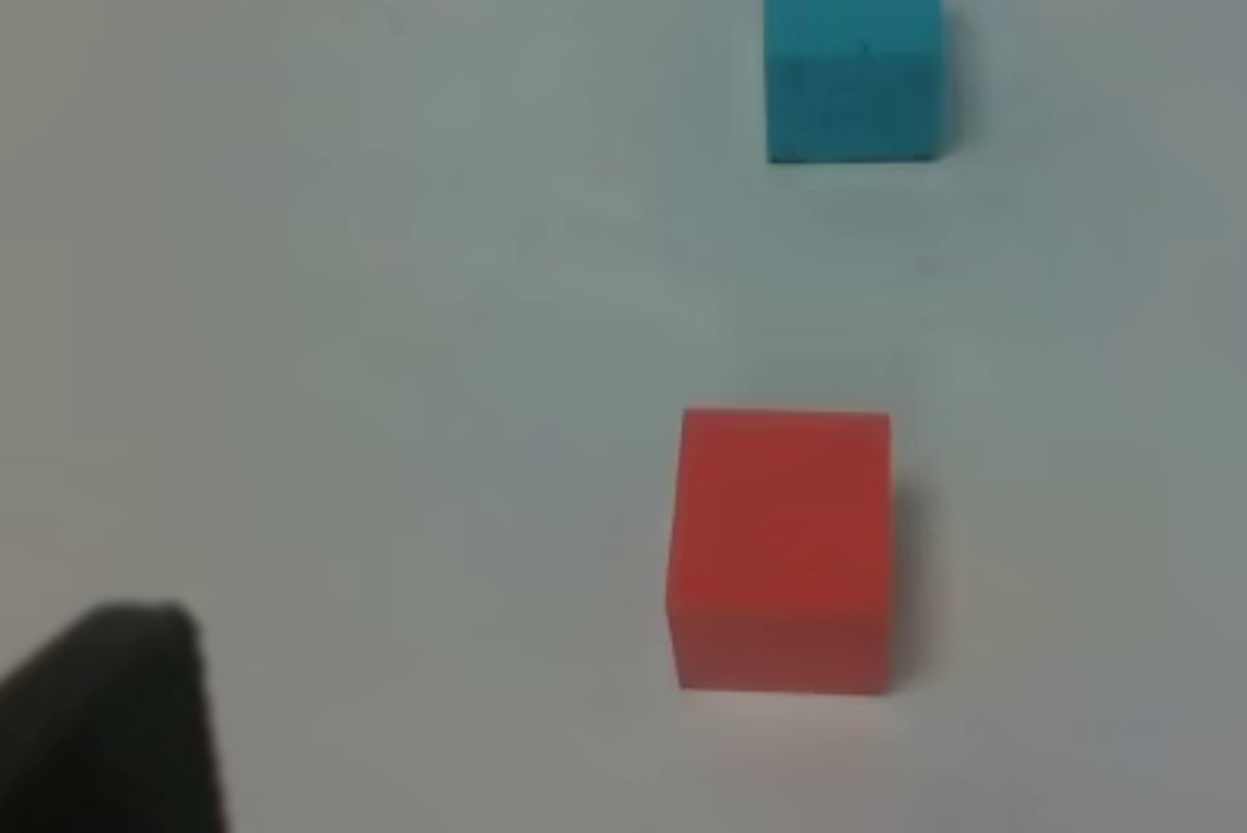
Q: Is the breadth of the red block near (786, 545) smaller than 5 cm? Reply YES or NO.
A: YES
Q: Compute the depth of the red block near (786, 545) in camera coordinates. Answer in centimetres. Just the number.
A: 32.5
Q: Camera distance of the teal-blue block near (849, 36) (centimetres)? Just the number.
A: 39.5
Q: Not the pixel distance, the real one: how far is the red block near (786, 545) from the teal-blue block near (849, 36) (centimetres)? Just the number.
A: 11.8
